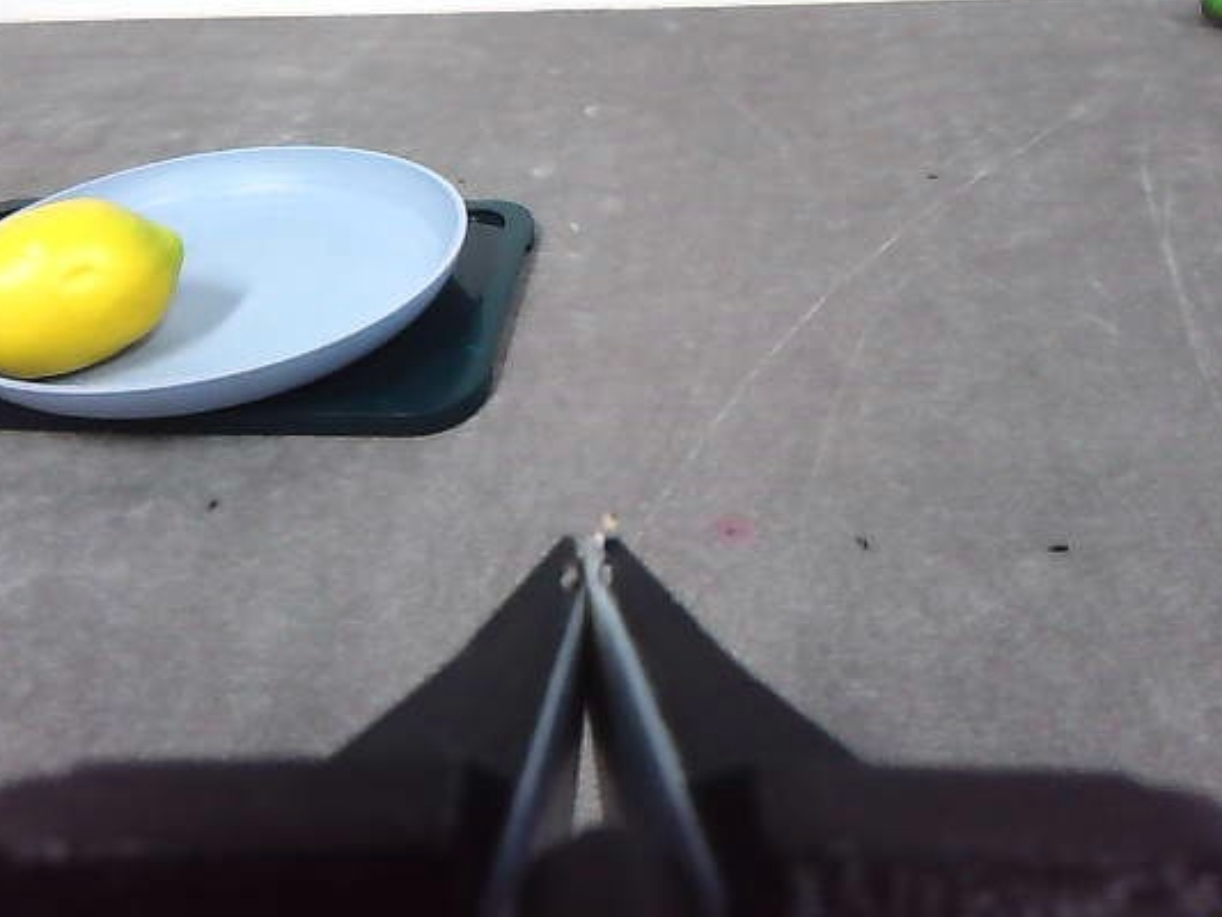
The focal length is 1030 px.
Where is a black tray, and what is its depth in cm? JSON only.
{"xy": [429, 377], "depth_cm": 36.6}
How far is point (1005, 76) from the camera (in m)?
0.59
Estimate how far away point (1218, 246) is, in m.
0.42
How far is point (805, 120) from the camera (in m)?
0.56
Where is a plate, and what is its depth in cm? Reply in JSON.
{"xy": [319, 246], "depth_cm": 43.6}
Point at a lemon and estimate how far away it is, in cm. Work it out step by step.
Position in the image: (69, 280)
Edges: (43, 204), (83, 365)
Span in the image = sqrt((83 - 43)^2 + (365 - 204)^2) = 166 px
Real span ≈ 5.7 cm
Depth = focal length * real span / span in the image = 1030 * 5.7 / 166 = 35.4 cm
